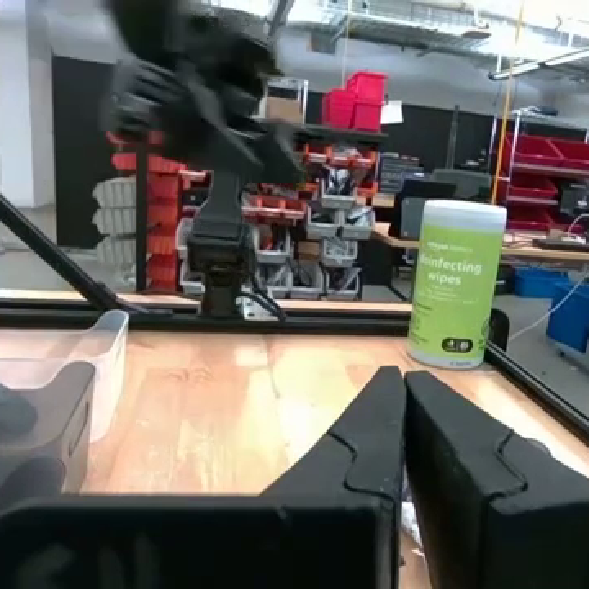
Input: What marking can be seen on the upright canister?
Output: It has white lettering that includes the word "wipes".
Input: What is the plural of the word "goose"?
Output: Geese
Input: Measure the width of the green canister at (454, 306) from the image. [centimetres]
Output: 10.1
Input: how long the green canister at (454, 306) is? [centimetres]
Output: 21.1
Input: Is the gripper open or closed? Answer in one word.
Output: Closed
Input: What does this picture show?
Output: A robot gripper reaches over a wooden table with plastic containers and a green canister, with another robot arm and shelves of bins behind it.
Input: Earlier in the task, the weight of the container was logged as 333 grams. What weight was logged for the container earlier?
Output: 333 grams
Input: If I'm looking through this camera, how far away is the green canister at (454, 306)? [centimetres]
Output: 67.7
